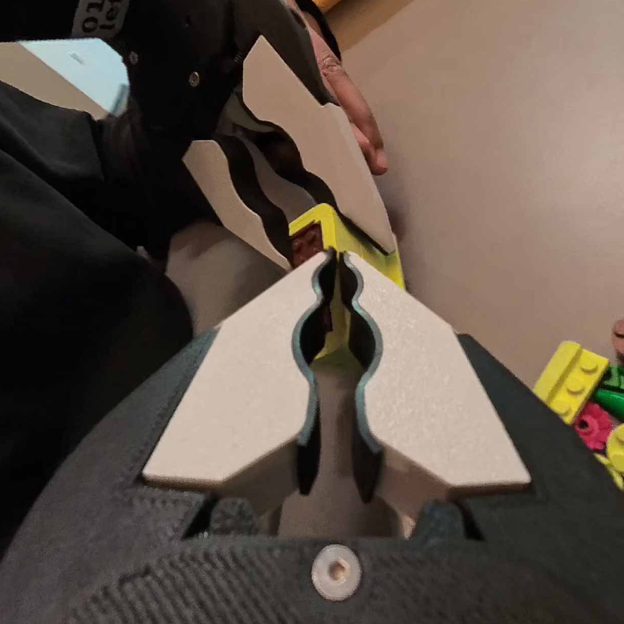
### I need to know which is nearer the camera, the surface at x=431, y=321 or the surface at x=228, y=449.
surface at x=228, y=449

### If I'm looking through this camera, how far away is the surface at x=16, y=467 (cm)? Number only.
20.8

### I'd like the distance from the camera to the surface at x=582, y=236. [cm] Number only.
14.7

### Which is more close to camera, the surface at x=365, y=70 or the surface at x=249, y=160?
surface at x=249, y=160

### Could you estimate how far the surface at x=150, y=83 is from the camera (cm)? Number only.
19.0

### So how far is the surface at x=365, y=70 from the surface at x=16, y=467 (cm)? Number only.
31.1

